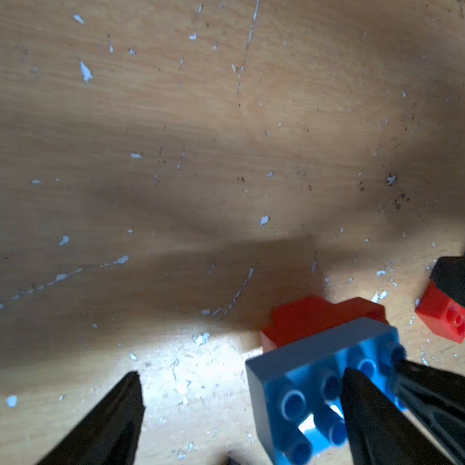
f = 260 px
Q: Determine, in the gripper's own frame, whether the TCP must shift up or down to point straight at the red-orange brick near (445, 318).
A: down
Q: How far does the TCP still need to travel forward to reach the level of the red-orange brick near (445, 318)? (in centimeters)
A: 7.6 cm
